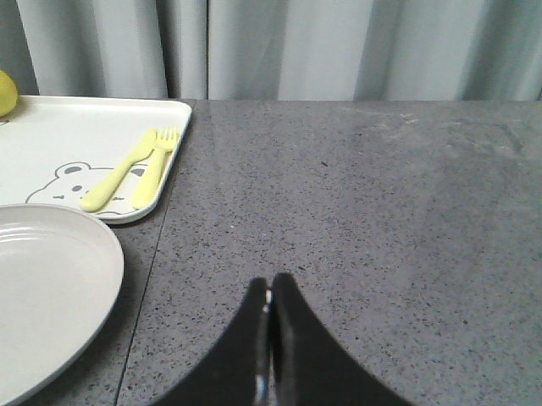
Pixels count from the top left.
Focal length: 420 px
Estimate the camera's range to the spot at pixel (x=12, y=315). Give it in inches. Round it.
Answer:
12in
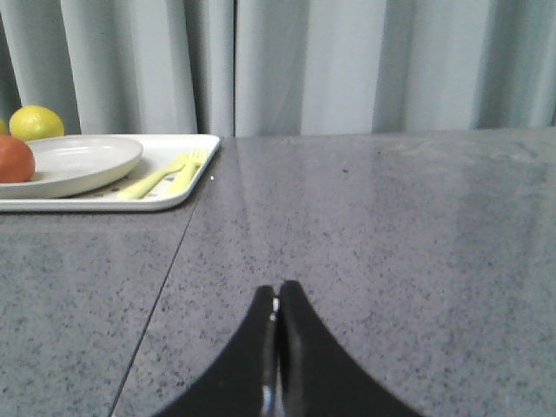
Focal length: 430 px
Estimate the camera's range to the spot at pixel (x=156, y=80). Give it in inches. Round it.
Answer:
27in
